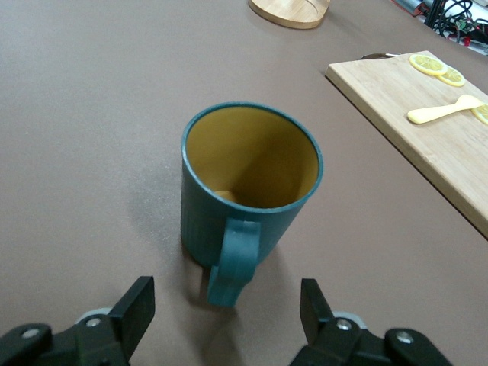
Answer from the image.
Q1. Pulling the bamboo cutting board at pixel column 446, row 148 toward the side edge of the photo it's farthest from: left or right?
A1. Left.

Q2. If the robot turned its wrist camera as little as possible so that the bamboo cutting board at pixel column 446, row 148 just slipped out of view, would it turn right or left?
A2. Left.

